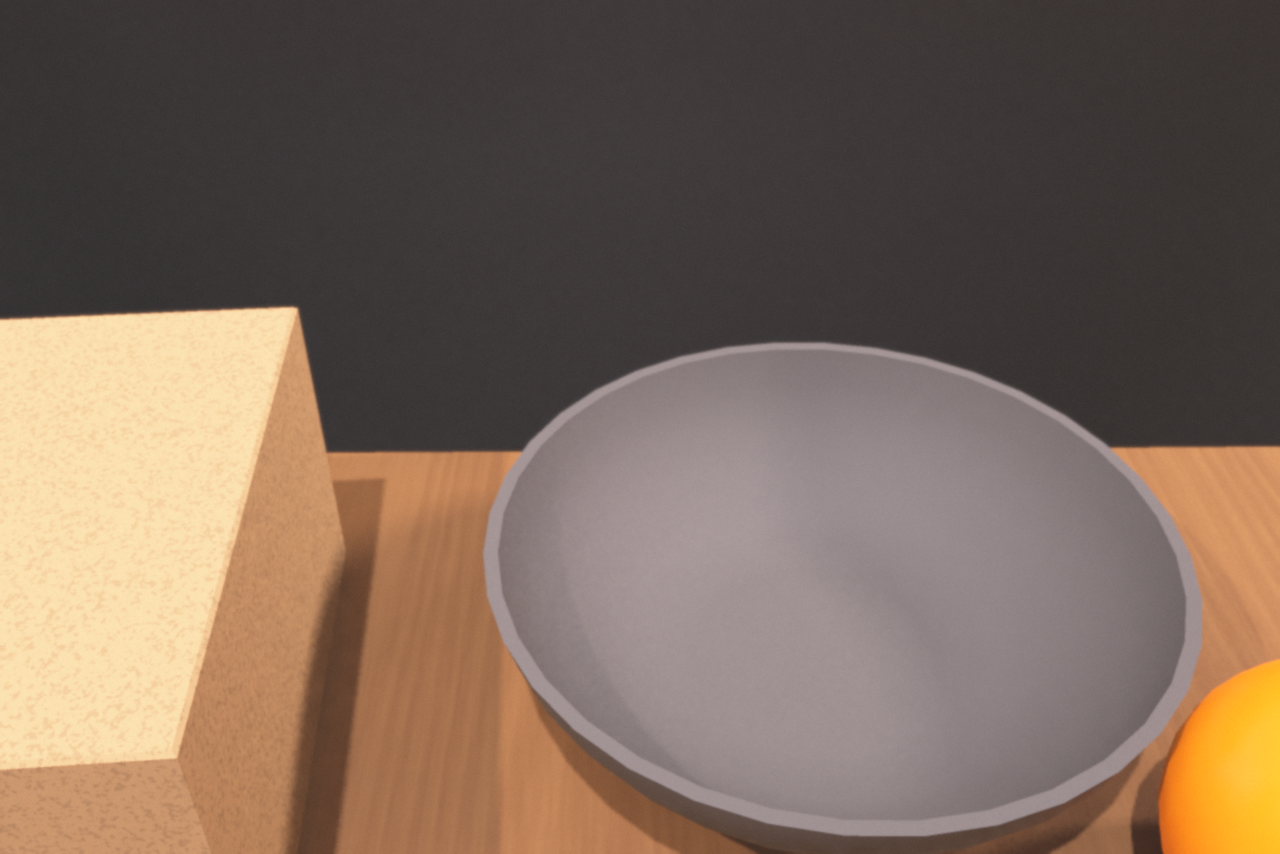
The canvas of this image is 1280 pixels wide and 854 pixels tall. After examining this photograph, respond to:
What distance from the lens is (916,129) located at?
1.880ft

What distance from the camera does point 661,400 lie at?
30.9 cm

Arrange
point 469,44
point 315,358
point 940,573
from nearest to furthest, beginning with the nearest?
point 940,573 < point 469,44 < point 315,358

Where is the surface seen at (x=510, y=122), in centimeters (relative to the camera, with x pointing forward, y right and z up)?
(56.9, -6.0, 14.1)

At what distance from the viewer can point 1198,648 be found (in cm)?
23.3

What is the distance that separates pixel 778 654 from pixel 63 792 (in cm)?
15.6

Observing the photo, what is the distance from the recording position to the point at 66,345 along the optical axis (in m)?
0.257

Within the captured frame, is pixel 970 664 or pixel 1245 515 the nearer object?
pixel 970 664

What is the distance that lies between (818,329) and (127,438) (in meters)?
0.453

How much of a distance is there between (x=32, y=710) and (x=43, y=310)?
508 mm

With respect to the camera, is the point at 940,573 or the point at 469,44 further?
the point at 469,44

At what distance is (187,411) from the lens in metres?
0.238

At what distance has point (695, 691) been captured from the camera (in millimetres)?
273

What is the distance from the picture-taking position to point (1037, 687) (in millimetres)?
267

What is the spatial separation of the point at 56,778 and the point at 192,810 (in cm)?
1.9

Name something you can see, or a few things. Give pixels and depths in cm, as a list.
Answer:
- bowl (841,597): 29.6 cm

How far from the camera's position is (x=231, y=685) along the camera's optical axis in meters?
0.204

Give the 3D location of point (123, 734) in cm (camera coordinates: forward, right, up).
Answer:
(17.6, -7.4, -4.4)
